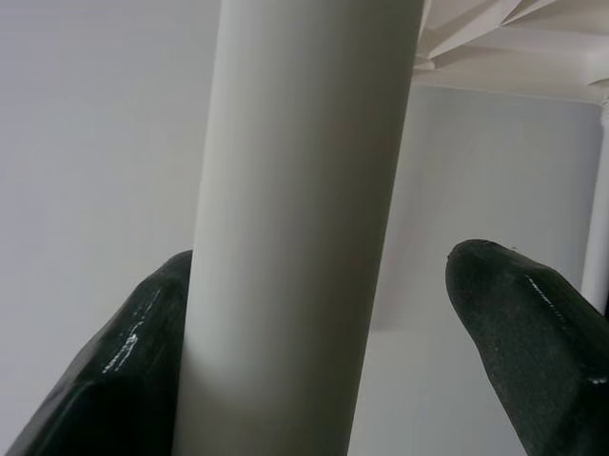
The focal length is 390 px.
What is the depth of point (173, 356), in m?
0.064
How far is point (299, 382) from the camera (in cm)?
6.1
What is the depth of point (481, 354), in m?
0.088
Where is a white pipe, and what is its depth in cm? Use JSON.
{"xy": [311, 73], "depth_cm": 5.7}
